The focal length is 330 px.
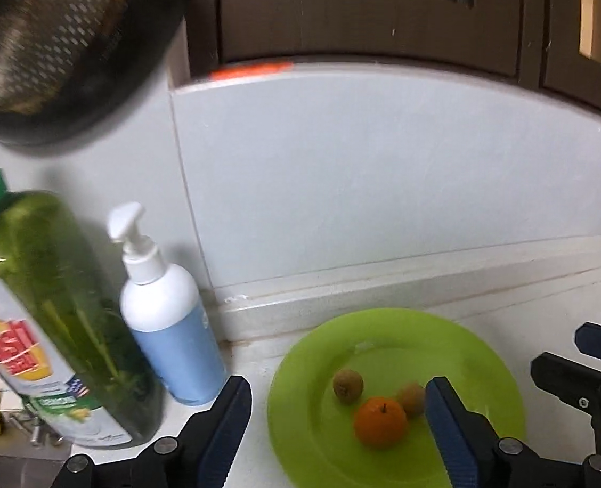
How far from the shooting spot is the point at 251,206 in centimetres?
27.4

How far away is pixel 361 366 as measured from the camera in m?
0.282

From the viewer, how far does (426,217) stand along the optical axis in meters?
0.310

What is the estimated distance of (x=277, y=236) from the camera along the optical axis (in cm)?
29.5

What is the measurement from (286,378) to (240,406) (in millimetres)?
172

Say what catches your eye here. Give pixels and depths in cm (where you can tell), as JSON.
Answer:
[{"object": "colander", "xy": [43, 22]}, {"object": "green dish-soap bottle", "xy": [49, 309]}, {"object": "green plate", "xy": [475, 363], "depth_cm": 25.9}]

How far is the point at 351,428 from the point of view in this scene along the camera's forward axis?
23.0 centimetres

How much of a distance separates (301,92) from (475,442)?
242 mm

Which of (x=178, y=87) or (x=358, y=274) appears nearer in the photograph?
(x=178, y=87)

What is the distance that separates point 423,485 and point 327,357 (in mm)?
143

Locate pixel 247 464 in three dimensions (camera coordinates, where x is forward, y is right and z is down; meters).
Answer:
(0.213, -0.047, 0.171)

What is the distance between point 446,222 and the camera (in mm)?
317

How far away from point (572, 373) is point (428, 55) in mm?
319

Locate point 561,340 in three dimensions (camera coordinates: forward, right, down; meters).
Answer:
(0.281, 0.304, 0.102)

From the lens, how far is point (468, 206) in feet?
1.020

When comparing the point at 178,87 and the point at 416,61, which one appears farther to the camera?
the point at 416,61

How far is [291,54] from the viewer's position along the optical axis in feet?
0.896

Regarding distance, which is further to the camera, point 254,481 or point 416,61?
point 416,61
